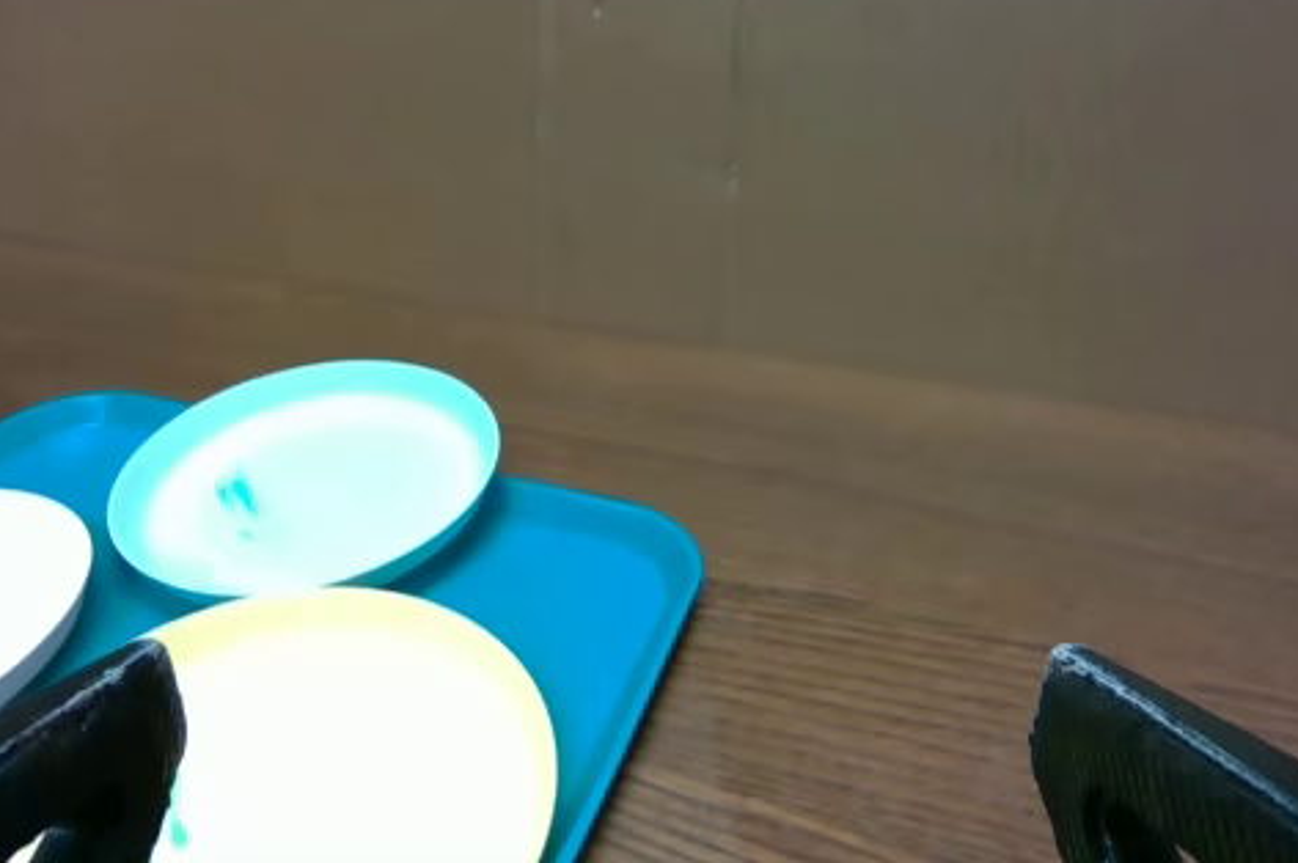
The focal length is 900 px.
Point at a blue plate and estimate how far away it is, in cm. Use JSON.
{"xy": [306, 468], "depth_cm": 47.0}
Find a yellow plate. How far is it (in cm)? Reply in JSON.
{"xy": [378, 715], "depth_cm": 32.8}
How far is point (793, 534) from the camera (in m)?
0.437
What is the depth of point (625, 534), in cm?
41.9
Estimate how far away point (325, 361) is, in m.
0.626
